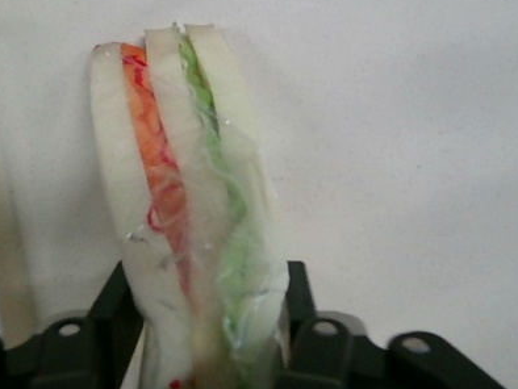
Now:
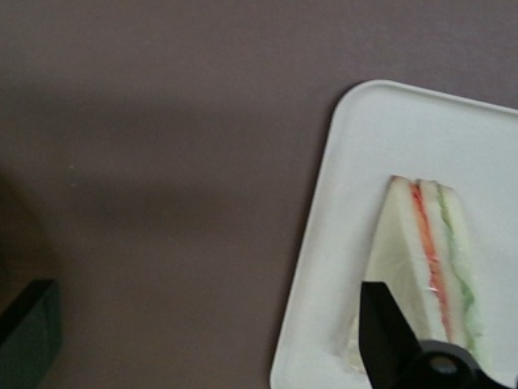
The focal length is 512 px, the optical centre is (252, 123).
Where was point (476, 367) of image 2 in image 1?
on the gripper
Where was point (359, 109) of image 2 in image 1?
out of view
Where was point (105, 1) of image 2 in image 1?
out of view
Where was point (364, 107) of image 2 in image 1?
out of view
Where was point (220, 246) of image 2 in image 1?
out of view
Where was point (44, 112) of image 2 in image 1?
out of view
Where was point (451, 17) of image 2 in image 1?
out of view
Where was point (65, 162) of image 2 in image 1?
out of view
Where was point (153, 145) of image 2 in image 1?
out of view
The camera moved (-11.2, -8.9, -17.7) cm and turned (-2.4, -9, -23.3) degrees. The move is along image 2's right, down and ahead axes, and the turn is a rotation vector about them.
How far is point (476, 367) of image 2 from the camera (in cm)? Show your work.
In image 1: it moves with the camera, so can't triangulate
Depth by eye ≈ 10.6 cm
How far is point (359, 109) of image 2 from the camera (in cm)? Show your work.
In image 1: out of view, so can't triangulate
Depth by eye ≈ 36.8 cm
